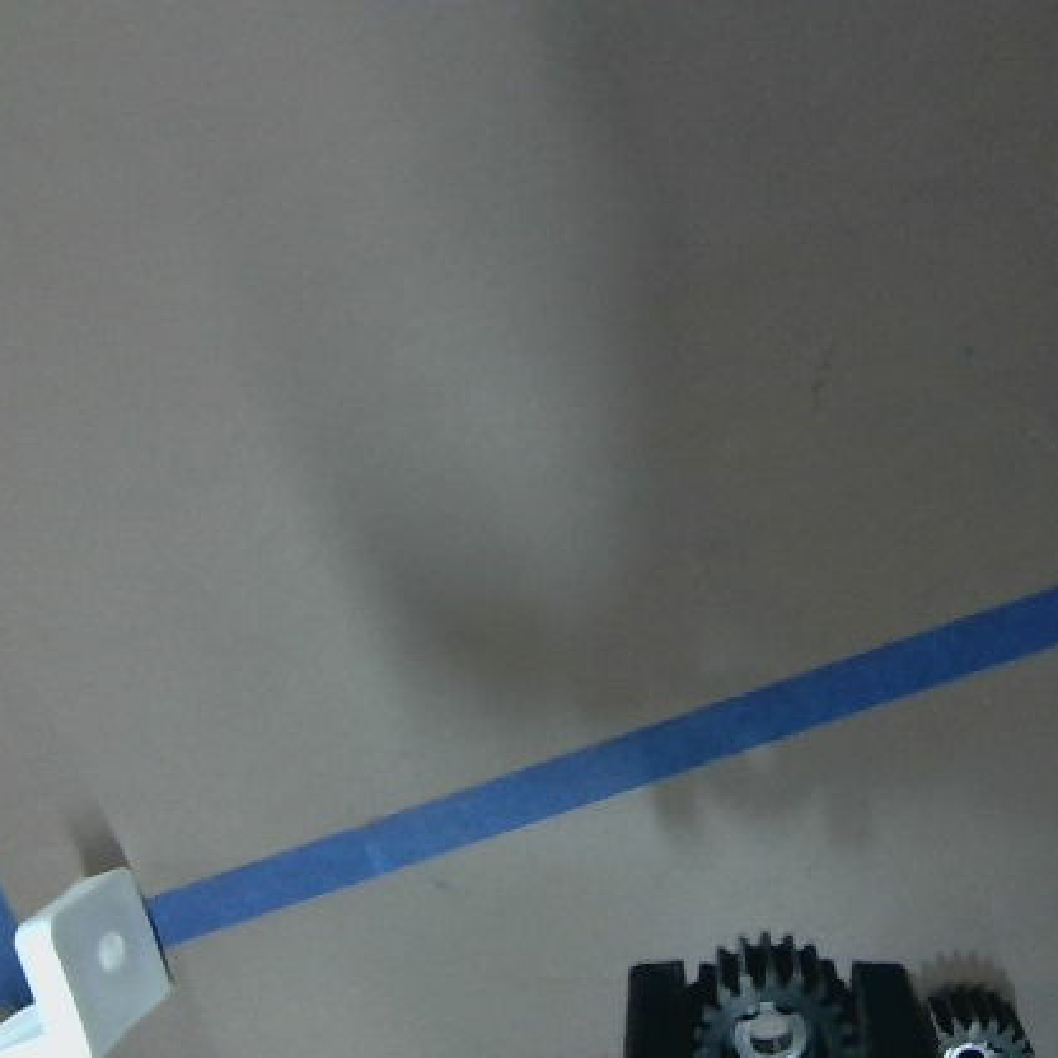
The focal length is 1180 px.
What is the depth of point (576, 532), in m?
0.196
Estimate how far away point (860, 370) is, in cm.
19.0
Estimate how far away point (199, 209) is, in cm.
18.6
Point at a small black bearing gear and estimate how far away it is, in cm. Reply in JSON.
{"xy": [774, 1054], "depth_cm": 14.6}
